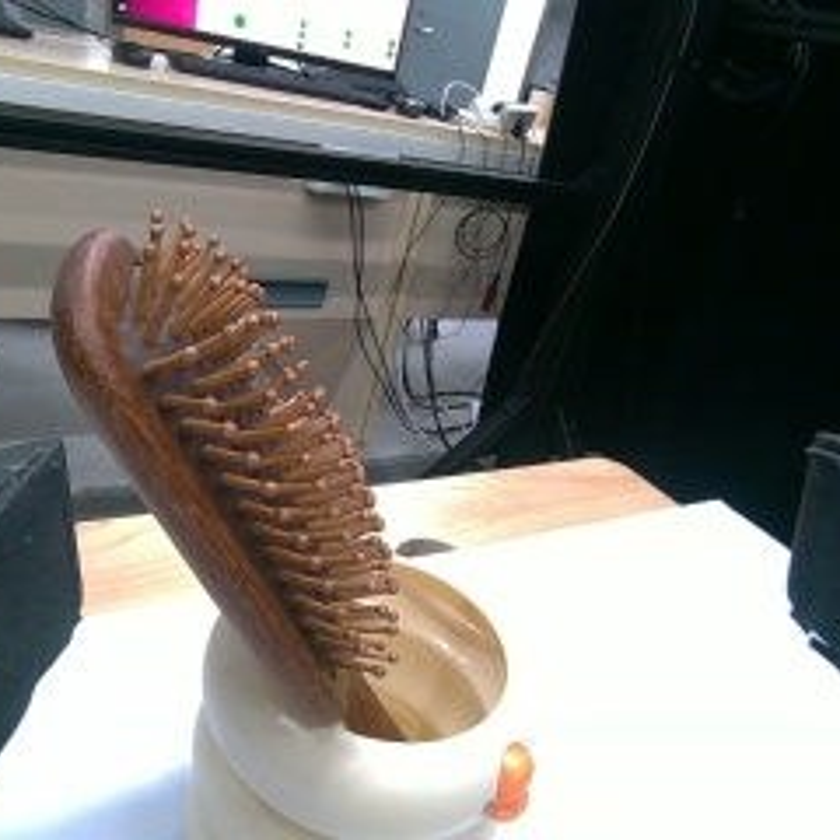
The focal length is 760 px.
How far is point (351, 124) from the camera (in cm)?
136.4
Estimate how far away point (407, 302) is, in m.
1.647
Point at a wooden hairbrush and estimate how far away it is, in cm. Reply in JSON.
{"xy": [232, 449], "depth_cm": 14.9}
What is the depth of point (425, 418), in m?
1.914
